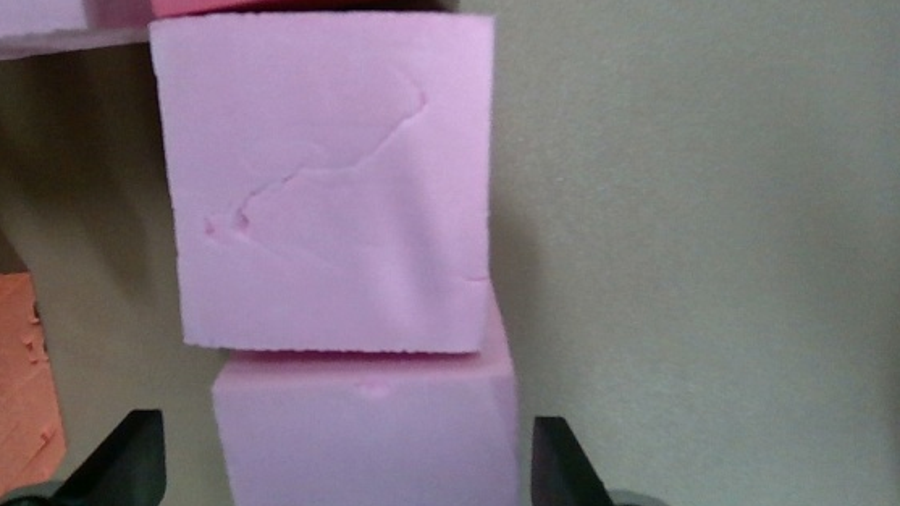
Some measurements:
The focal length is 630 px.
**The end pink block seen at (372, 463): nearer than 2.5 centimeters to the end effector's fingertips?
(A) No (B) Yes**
A

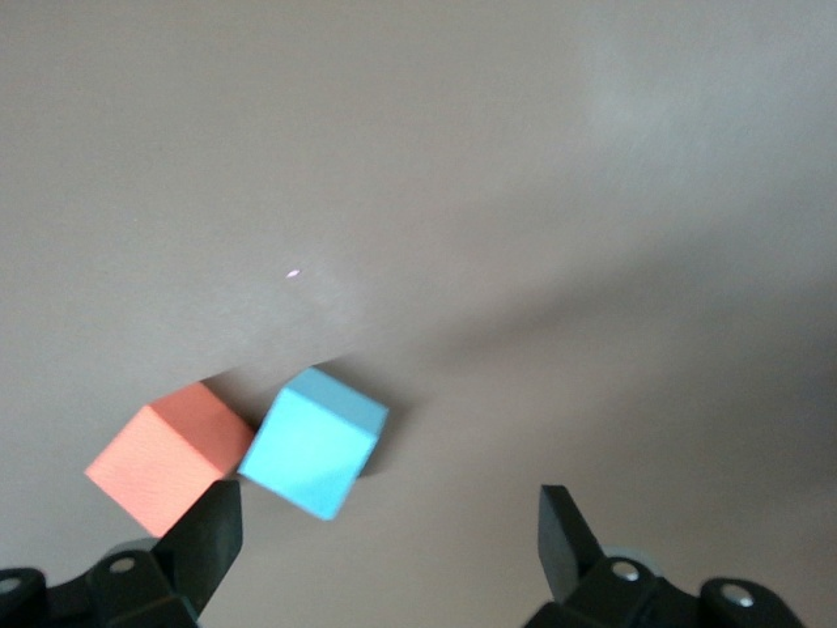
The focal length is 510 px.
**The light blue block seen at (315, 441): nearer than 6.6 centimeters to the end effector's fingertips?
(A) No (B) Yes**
A

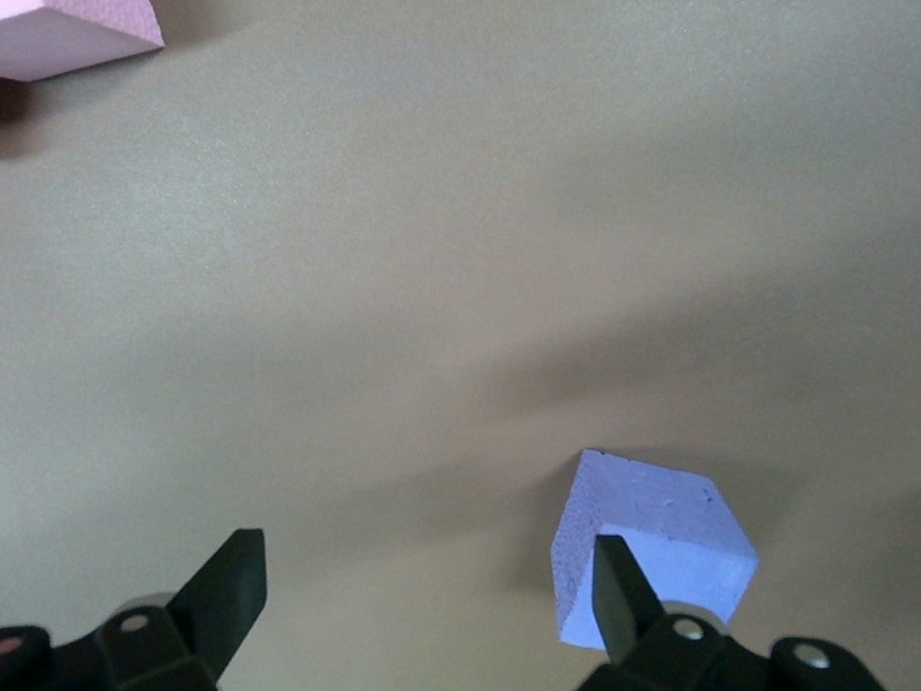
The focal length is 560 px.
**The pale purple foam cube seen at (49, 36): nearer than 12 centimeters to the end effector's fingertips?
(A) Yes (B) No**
B

